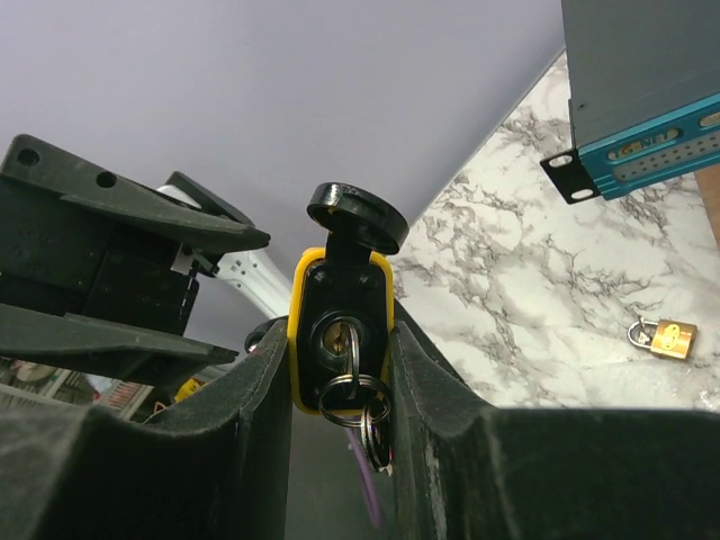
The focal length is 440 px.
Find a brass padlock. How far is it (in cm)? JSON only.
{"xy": [666, 338], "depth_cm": 42.7}
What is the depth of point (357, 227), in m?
0.129
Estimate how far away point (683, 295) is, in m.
0.447
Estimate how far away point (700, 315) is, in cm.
42.8
